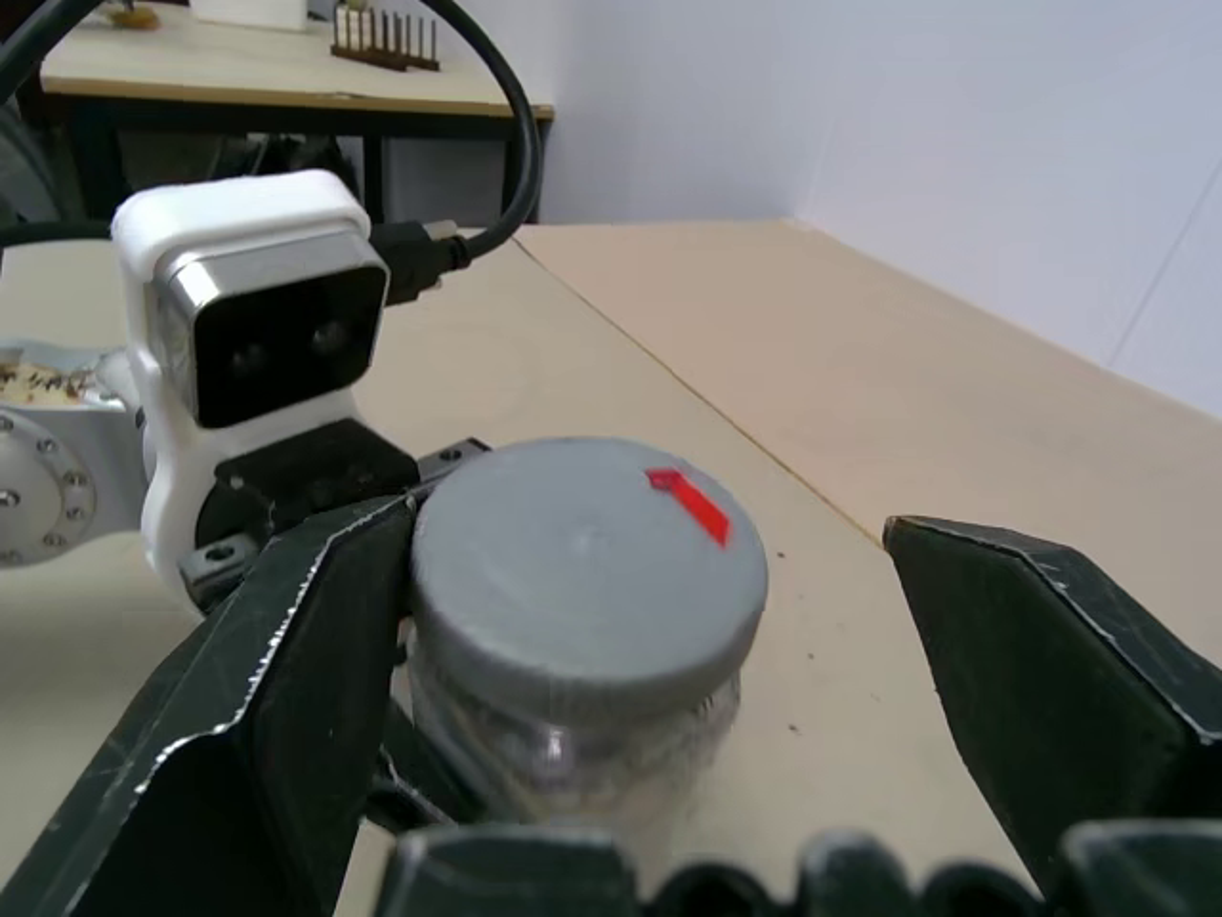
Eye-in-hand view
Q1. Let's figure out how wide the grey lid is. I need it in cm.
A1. ~4.6 cm.

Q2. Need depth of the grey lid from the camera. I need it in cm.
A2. ~9.3 cm.

